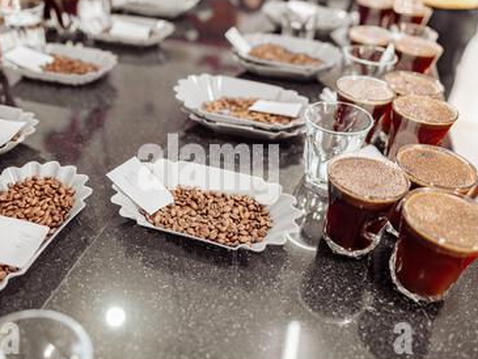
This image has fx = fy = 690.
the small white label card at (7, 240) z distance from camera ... 62.0 centimetres
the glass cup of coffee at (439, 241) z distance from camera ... 56.5 centimetres
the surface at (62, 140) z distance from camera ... 82.2 centimetres
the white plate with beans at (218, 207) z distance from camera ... 67.5 centimetres
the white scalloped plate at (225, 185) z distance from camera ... 70.1 centimetres
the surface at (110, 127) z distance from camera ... 86.0 centimetres
